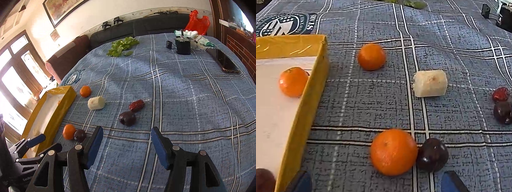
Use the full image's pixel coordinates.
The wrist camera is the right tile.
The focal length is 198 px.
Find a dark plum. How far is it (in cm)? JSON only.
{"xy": [432, 155], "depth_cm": 15.3}
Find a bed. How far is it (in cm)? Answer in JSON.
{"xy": [474, 48], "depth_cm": 27.7}
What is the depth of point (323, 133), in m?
0.185
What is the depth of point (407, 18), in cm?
32.4
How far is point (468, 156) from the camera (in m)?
0.171
